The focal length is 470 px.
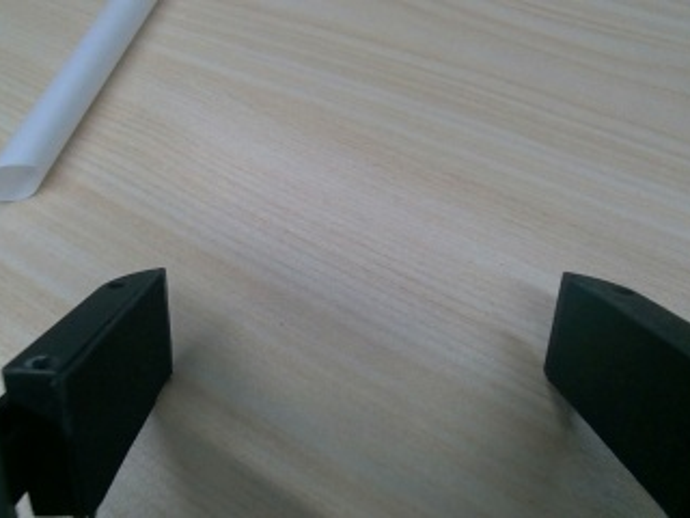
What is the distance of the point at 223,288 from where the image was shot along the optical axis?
108 millimetres

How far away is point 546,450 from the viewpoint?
0.098 meters

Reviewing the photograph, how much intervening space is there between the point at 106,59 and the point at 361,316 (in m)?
0.109

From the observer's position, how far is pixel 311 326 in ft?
0.347

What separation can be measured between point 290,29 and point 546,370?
0.130 metres

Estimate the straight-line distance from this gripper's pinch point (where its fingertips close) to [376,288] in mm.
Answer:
7

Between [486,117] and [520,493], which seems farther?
[486,117]

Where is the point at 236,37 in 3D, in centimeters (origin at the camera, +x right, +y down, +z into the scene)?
(-3.6, -7.3, 15.2)

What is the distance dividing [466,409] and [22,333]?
9.8 cm

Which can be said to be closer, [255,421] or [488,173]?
[255,421]

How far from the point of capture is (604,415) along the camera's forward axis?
0.079 m

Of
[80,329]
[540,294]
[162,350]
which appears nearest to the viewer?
[80,329]

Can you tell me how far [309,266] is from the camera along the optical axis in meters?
0.113

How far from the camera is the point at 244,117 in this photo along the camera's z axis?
135 millimetres

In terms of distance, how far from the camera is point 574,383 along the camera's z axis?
85mm

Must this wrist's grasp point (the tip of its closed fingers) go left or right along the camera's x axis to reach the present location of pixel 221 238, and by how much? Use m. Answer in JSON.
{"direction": "left", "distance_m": 0.032}

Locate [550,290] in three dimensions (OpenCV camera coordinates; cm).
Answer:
(4.9, 0.8, 11.6)

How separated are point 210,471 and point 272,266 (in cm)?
4.7

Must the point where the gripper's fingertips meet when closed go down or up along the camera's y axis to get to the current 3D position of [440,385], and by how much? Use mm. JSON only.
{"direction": "down", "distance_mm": 21}

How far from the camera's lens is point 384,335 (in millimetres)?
107

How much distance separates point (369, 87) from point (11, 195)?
0.105 m

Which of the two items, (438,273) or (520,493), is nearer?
(520,493)

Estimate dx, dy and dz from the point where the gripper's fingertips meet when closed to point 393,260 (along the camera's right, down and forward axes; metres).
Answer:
(0.011, -0.006, 0.004)

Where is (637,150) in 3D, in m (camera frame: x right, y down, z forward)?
(0.084, -0.031, 0.140)

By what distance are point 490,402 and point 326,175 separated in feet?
0.226

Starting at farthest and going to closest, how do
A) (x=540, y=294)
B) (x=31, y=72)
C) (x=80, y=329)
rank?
(x=31, y=72)
(x=540, y=294)
(x=80, y=329)

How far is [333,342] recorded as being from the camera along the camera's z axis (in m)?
0.105
